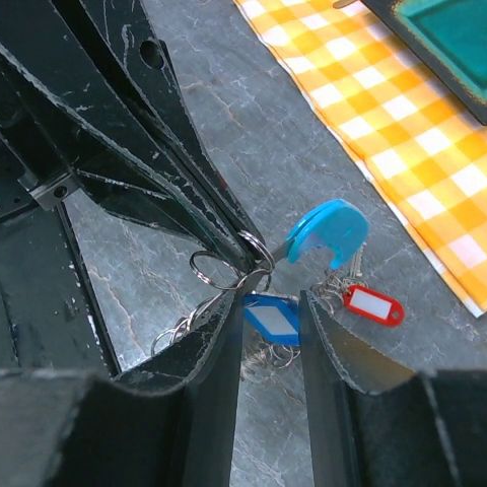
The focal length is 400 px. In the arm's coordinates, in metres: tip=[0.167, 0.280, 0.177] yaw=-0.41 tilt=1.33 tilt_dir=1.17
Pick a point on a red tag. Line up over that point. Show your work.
Red tag: pixel (364, 301)
Where the gripper would land: (275, 324)
Error right in the image ≈ 0.061 m
Error up in the image ≈ 0.044 m
Image right, in the arm's axes = (cos(yaw), sin(yaw)) = (cos(-0.41), sin(-0.41)) = (0.917, -0.399)
Image up, in the arm's axes = (-sin(yaw), cos(yaw)) = (0.399, 0.917)
Move = error right * image right + error up * image up = 0.061 * (0.917, -0.399) + 0.044 * (0.399, 0.917) = (0.073, 0.016) m
Target = tip + move = (0.167, 0.280) + (0.073, 0.016) = (0.240, 0.296) m
Length of the move = sqrt(0.073^2 + 0.016^2) = 0.075 m
Lined up to begin with (within 0.02 m)? 0.075 >= 0.02, so no
